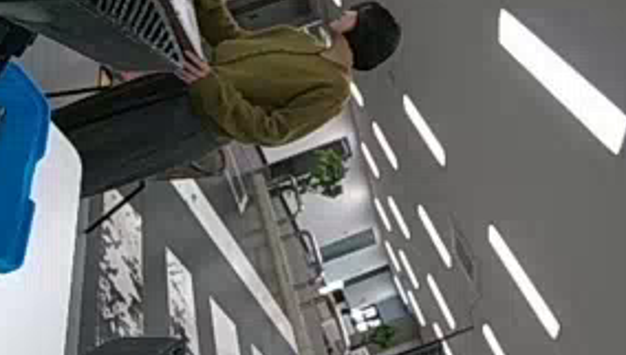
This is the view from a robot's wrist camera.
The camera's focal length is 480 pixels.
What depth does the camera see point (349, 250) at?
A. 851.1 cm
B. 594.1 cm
A
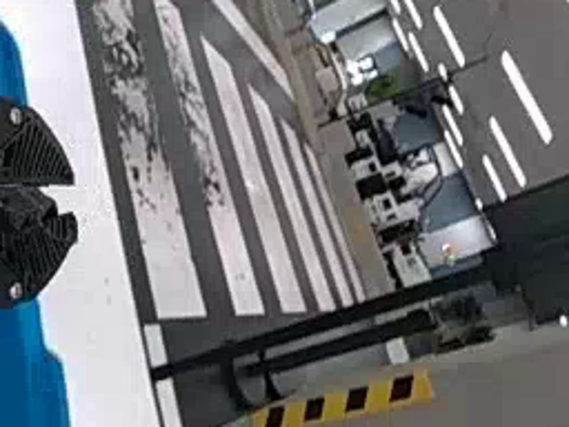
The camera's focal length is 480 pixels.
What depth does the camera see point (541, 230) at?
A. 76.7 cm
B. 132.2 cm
B
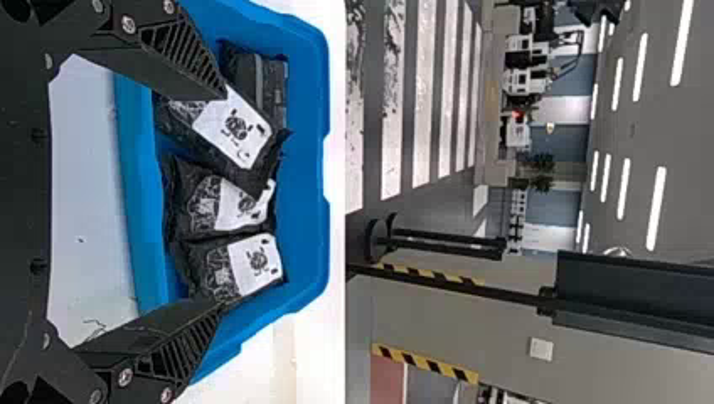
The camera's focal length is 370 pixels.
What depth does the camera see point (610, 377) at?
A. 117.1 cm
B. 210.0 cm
B
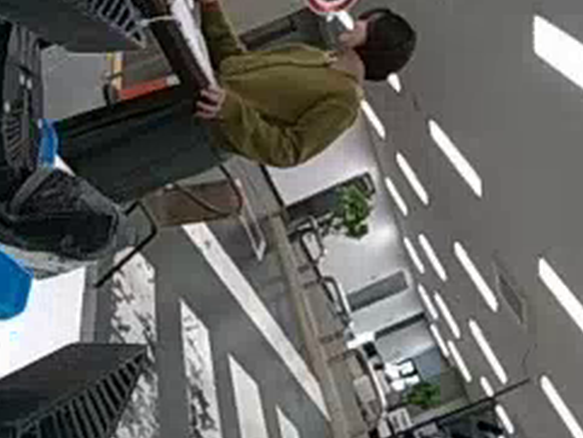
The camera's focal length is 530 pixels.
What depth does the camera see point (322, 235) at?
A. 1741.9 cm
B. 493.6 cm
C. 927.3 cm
C
